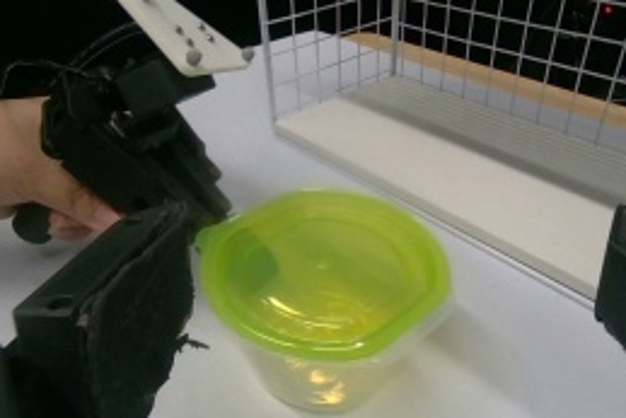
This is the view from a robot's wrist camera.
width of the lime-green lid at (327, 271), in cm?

10.4 centimeters

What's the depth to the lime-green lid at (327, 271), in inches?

9.3 inches

